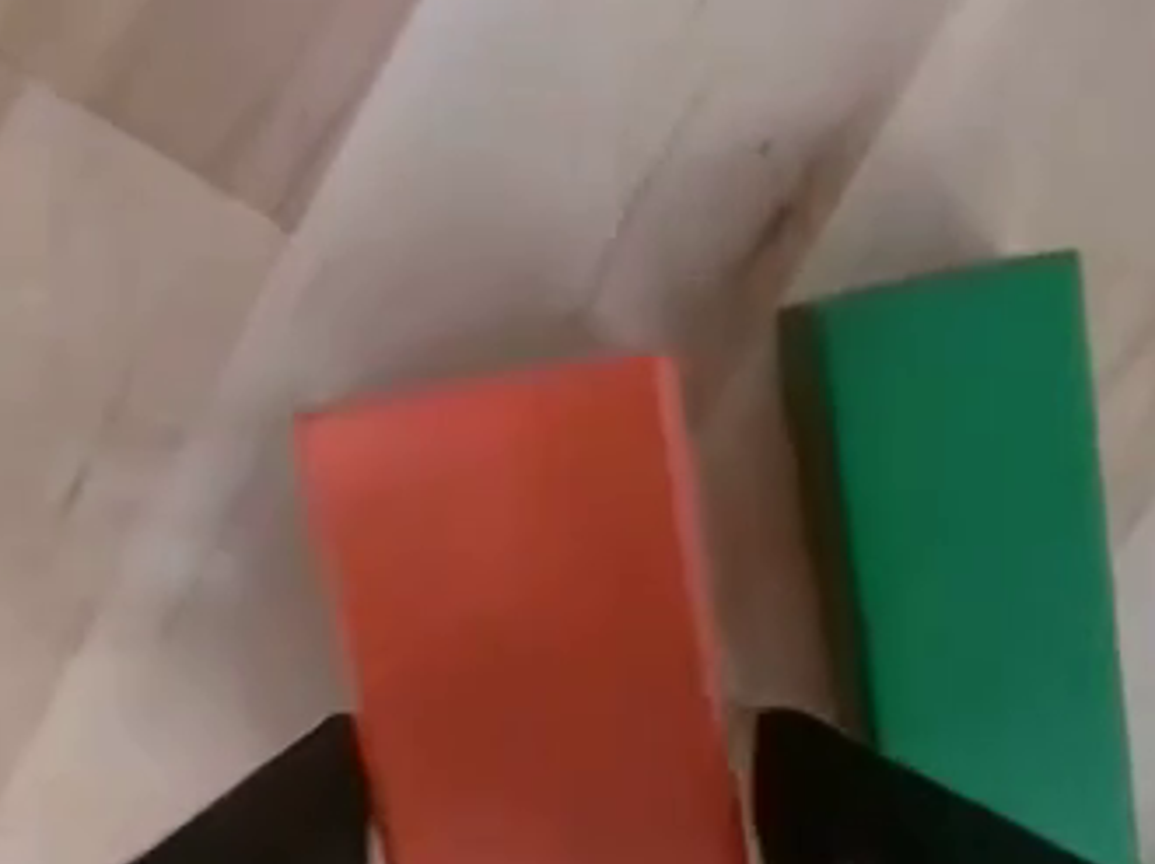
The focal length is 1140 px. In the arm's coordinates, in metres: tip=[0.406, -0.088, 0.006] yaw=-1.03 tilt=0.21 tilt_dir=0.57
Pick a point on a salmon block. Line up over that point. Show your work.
Salmon block: pixel (537, 753)
Spot straight below the gripper: (573, 757)
Gap right in the image ~ -0.004 m
Gap up in the image ~ 0.006 m
Image right, in the arm's axes = (cos(yaw), sin(yaw)) = (cos(-1.03), sin(-1.03)) = (0.515, -0.857)
Image up, in the arm's axes = (-sin(yaw), cos(yaw)) = (0.857, 0.515)
Move = gap right * image right + gap up * image up = -0.004 * (0.515, -0.857) + 0.006 * (0.857, 0.515) = (0.003, 0.007) m
Target = tip + move = (0.406, -0.088) + (0.003, 0.007) = (0.409, -0.081) m
Length of the move = sqrt(0.003**2 + 0.007**2) = 0.008 m
Lined up to begin with (within 0.02 m)? 0.008 < 0.02, so yes
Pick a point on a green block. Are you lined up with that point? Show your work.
Green block: pixel (957, 540)
Spot straight below the gripper: (573, 757)
Gap right in the image ~ 0.034 m
Gap up in the image ~ 0.022 m
Image right, in the arm's axes = (cos(yaw), sin(yaw)) = (cos(-1.03), sin(-1.03)) = (0.515, -0.857)
Image up, in the arm's axes = (-sin(yaw), cos(yaw)) = (0.857, 0.515)
Move = gap right * image right + gap up * image up = 0.034 * (0.515, -0.857) + 0.022 * (0.857, 0.515) = (0.036, -0.018) m
Target = tip + move = (0.406, -0.088) + (0.036, -0.018) = (0.442, -0.106) m
Length of the move = sqrt(0.036**2 + (-0.018)**2) = 0.040 m
Lined up (within 0.02 m)? 0.040 >= 0.02, so no
